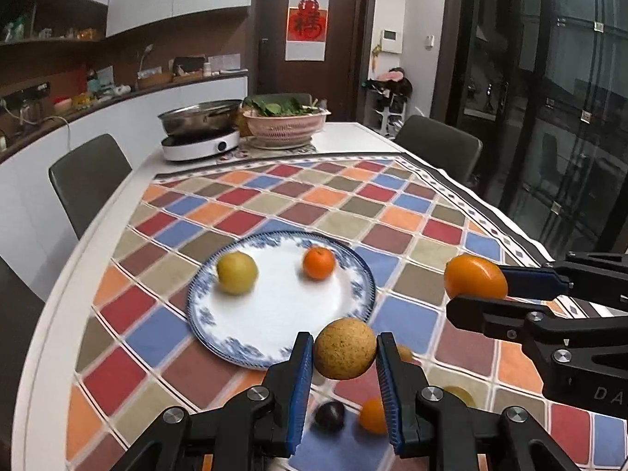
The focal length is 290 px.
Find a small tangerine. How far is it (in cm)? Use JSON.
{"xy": [318, 263], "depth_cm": 32.8}
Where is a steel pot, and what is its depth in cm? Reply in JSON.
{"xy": [199, 132], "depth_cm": 64.2}
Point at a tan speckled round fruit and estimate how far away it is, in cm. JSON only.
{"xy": [345, 348], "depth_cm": 10.4}
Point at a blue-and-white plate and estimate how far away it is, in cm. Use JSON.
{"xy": [273, 329], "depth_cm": 28.0}
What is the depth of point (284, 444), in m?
0.06
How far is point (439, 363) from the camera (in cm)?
26.4
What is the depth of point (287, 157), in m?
0.71
